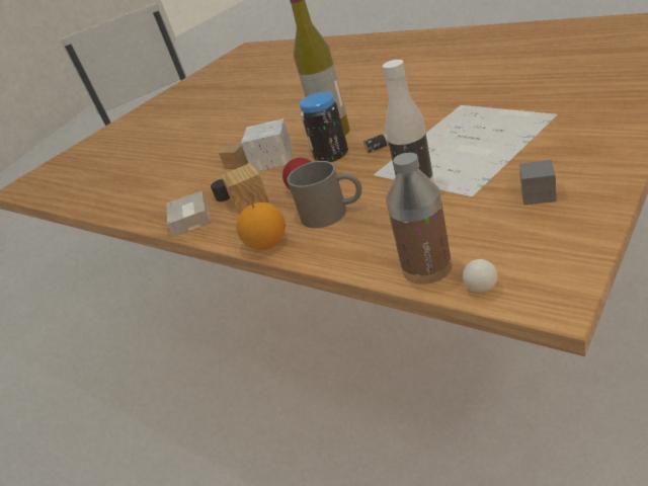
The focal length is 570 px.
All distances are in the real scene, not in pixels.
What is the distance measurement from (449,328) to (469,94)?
69.4 cm

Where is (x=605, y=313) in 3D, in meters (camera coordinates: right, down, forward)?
(0.759, 0.189, 1.526)

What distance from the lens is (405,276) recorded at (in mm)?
789

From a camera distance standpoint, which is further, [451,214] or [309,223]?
[309,223]

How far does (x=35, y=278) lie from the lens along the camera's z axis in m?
2.496

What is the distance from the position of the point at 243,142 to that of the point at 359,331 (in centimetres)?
78.0

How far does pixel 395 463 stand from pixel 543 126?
0.820 m

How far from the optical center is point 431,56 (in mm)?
1486

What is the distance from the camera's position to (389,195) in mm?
726

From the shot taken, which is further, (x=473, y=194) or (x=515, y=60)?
(x=515, y=60)

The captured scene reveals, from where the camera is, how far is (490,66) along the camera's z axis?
1329 mm

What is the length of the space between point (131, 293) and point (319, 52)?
4.709 ft

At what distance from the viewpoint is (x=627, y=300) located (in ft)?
5.063

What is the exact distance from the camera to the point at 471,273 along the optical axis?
709 millimetres

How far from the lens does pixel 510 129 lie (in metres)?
1.059

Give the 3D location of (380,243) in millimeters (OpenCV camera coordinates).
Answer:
(87, 1, 873)

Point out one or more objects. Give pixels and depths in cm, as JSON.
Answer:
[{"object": "ball", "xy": [480, 275], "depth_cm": 70.3}, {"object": "bottle", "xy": [418, 223], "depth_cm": 71.3}, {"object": "cylinder", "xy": [220, 190], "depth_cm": 110.7}]

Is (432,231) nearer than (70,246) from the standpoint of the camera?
Yes
